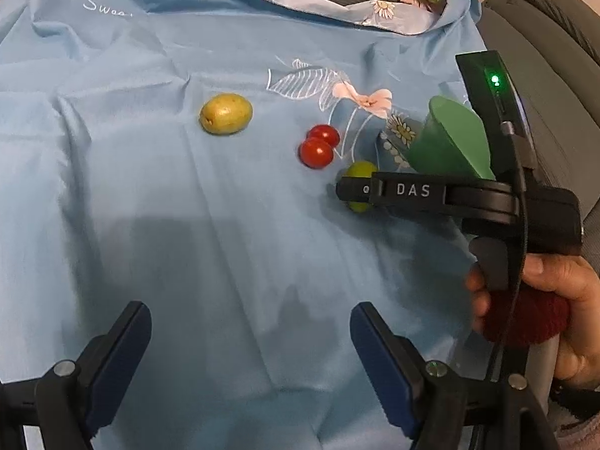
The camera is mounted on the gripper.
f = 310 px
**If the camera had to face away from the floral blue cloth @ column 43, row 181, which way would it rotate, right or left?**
right

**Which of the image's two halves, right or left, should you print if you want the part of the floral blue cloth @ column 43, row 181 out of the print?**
right

